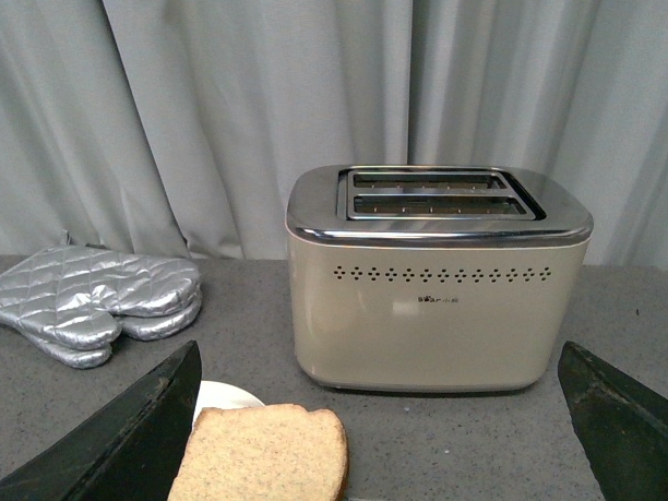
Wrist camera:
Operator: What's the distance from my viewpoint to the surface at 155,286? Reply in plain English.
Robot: In camera coordinates, the surface at 155,286 has a depth of 50.2 centimeters.
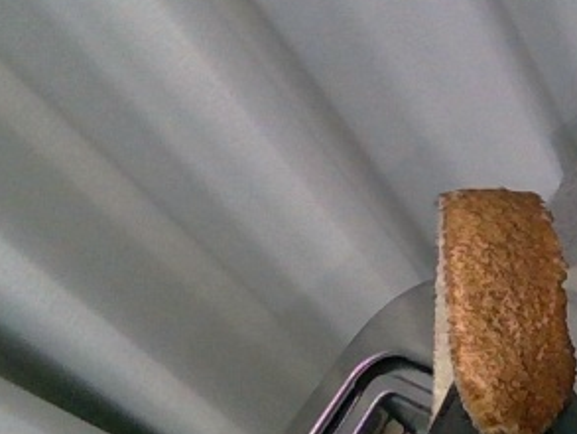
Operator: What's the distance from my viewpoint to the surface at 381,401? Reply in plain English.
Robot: In camera coordinates, the surface at 381,401 has a depth of 27.0 centimeters.
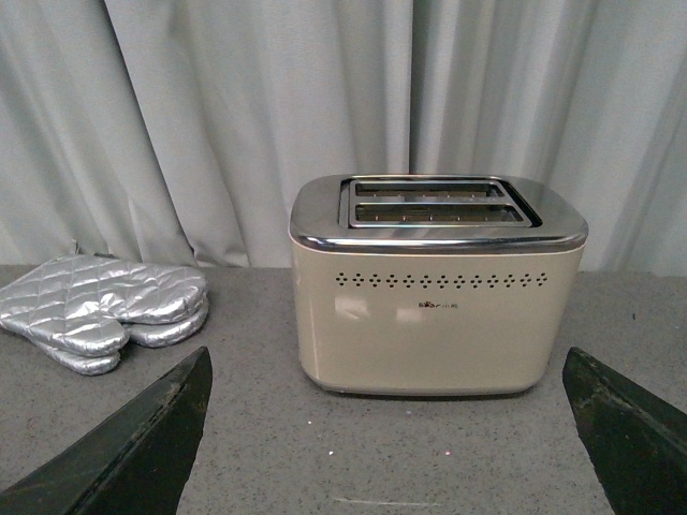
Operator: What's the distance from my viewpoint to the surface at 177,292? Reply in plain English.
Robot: In camera coordinates, the surface at 177,292 has a depth of 50.2 centimeters.
